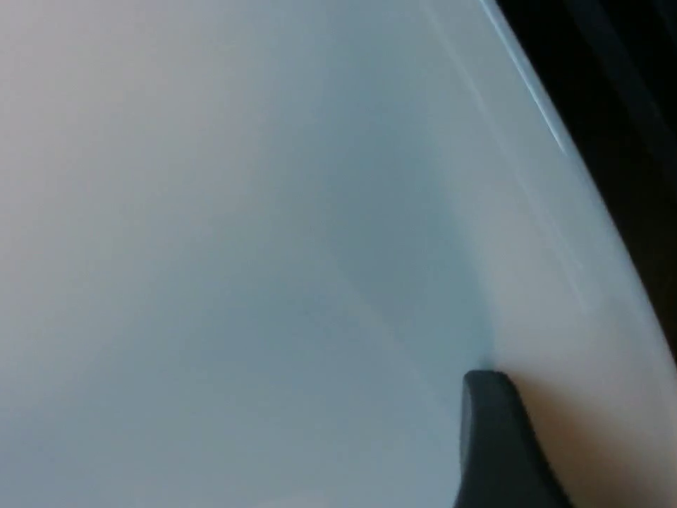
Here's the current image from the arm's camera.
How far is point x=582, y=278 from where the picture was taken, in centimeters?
approximately 10.5 cm
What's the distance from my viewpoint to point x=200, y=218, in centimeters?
approximately 13.4 cm
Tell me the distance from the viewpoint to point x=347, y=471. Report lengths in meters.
approximately 0.140 m
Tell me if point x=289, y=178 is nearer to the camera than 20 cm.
yes
